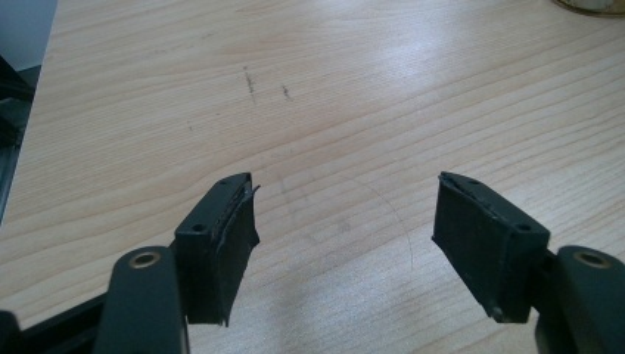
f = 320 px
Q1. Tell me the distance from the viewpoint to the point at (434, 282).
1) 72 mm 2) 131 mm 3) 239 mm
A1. 2

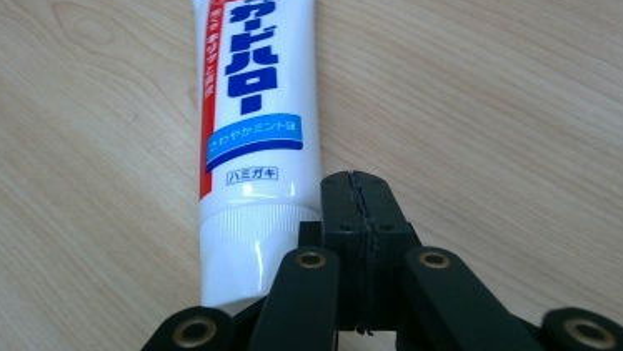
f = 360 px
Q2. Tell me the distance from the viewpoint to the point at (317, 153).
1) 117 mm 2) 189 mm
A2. 1

